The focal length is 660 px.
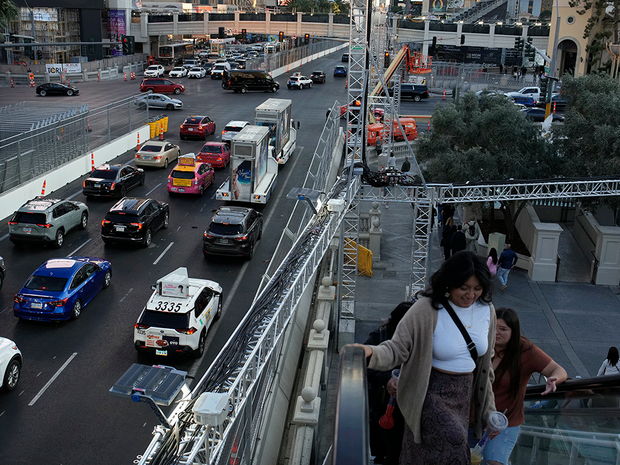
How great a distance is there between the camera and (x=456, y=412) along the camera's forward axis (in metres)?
4.00

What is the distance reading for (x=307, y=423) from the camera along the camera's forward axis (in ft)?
35.8

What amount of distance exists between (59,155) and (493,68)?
6211 cm

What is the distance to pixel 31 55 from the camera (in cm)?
7457

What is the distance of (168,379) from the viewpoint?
376 inches

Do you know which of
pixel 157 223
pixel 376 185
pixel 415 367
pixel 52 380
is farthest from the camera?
pixel 157 223

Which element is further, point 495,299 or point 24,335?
point 495,299

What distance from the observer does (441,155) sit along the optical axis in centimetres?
2329

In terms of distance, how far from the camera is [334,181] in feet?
96.9

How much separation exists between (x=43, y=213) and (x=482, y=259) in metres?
19.9

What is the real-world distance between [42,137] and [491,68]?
6348 centimetres

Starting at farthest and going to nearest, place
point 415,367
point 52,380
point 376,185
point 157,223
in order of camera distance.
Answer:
point 157,223, point 376,185, point 52,380, point 415,367

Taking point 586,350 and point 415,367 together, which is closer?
point 415,367

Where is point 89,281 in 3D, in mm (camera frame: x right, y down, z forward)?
(-5965, 1336, 17765)

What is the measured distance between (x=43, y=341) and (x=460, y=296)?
567 inches

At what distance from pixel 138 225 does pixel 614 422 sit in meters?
18.6

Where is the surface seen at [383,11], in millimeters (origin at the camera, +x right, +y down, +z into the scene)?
(3716, -11234, 33816)

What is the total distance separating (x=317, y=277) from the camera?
66.9 ft

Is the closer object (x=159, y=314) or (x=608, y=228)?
(x=159, y=314)

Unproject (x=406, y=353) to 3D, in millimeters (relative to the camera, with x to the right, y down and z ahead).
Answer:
(556, 698, 3841)

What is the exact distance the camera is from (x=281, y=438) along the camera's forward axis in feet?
41.7

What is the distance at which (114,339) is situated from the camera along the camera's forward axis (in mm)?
16391

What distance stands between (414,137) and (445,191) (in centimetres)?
2090
